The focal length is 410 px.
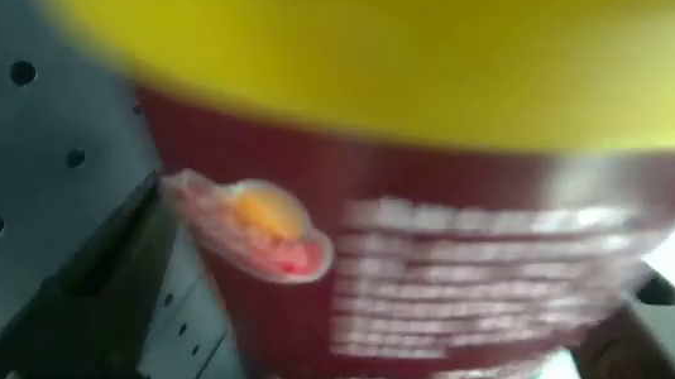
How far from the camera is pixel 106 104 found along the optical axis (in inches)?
4.62

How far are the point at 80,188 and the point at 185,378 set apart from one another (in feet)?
0.39

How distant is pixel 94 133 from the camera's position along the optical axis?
115mm

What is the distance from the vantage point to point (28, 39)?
0.09 metres

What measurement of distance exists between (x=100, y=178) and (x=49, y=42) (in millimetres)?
40

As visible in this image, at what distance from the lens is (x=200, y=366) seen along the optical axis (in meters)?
0.20

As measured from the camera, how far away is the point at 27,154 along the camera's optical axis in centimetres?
9.8

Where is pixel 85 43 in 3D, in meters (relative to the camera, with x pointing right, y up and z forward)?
(-0.066, 0.038, 0.106)

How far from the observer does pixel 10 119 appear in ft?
0.30

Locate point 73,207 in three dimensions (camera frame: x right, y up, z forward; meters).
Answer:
(-0.075, -0.005, 0.115)

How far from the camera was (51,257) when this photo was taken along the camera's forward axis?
0.364 ft

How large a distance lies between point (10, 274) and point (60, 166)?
3.0 centimetres

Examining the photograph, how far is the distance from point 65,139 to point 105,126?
0.045 ft

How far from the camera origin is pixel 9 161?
9.4 centimetres

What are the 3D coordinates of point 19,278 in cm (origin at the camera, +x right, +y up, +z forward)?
(-8.2, -2.3, 10.3)

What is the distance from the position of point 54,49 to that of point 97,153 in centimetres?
3.1

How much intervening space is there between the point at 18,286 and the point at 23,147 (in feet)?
0.12

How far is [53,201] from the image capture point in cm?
10.8
